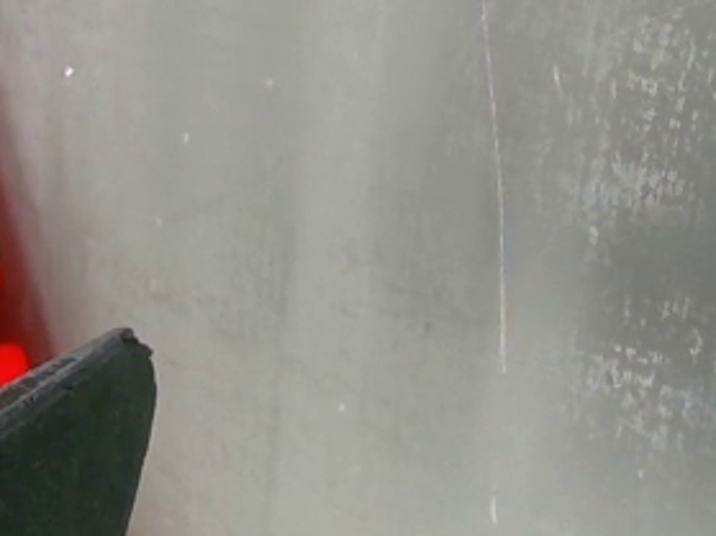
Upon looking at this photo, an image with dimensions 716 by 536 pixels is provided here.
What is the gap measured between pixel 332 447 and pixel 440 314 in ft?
0.17

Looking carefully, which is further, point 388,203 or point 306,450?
point 306,450

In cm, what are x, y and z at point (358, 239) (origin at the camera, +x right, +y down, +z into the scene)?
(0.0, -0.6, 21.5)

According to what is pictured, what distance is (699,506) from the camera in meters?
0.16

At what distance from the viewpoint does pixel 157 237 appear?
10.93 inches

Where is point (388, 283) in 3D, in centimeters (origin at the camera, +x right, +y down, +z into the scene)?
(0.7, 0.3, 21.0)

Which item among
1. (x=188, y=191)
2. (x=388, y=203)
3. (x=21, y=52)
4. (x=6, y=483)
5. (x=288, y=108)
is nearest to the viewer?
(x=6, y=483)

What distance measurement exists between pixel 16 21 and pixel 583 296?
225 millimetres

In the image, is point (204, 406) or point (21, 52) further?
point (21, 52)

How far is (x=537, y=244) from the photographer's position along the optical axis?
178mm

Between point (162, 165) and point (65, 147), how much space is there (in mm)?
56

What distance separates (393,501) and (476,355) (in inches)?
1.78

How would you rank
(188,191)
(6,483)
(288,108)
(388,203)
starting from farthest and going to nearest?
(188,191) > (288,108) > (388,203) > (6,483)

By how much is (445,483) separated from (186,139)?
112 millimetres

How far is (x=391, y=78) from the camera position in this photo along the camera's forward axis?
199mm

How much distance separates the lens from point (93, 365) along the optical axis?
0.430 feet

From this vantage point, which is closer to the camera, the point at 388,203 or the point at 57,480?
the point at 57,480

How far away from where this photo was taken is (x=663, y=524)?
0.549 ft

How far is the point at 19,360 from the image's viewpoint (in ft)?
1.14

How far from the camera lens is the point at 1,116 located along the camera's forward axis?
1.124 feet

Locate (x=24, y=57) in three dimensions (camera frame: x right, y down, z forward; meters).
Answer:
(-0.103, -0.066, 0.323)

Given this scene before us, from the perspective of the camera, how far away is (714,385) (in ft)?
0.51

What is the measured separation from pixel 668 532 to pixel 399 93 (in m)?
0.10
